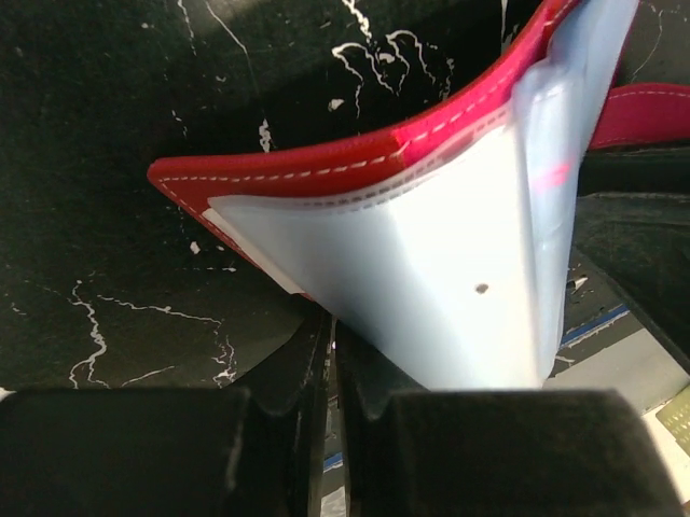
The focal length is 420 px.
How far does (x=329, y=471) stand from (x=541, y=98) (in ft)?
0.78

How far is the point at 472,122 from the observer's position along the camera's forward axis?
0.282 ft

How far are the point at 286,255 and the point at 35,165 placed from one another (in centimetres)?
5.3

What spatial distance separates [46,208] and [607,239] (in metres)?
0.14

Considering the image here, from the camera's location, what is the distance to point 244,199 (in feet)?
0.30

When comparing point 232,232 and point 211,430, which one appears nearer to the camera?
point 211,430

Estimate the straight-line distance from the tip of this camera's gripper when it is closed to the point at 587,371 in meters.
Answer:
0.30

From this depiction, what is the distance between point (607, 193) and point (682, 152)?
22mm

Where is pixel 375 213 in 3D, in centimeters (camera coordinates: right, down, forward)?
(0.8, -1.0, 8.8)

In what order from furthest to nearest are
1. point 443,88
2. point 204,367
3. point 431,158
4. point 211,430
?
1. point 204,367
2. point 443,88
3. point 431,158
4. point 211,430

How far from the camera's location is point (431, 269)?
0.10 m

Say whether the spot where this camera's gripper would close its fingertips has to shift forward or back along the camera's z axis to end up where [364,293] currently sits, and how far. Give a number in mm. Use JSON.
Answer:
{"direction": "back", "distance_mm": 44}

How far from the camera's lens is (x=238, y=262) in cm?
11.8

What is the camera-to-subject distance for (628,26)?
4.22 inches

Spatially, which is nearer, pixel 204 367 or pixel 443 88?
pixel 443 88

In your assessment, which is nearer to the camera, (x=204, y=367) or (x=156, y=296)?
(x=156, y=296)

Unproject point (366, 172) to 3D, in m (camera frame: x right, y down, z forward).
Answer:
(0.005, -0.017, 0.080)

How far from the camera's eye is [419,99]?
0.11 m

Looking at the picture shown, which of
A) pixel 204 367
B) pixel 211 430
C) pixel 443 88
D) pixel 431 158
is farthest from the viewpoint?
pixel 204 367

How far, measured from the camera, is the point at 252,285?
0.13 meters

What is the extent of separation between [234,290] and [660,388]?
672 millimetres

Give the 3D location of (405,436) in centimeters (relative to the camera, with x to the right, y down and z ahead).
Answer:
(0.5, 1.3, 3.2)

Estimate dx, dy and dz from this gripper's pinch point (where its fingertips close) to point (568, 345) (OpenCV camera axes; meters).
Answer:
(0.156, 0.037, 0.130)

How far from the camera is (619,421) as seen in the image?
0.03 m

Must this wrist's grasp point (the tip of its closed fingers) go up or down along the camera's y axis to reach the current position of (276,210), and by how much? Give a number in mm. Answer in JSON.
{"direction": "up", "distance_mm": 30}

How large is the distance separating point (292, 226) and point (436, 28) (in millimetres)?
56

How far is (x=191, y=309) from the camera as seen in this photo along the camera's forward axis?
0.403ft
